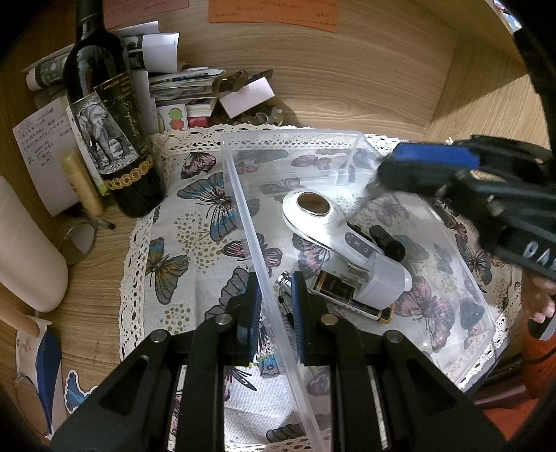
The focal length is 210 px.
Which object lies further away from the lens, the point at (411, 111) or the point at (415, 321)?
point at (411, 111)
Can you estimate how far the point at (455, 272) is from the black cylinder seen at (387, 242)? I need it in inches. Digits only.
5.4
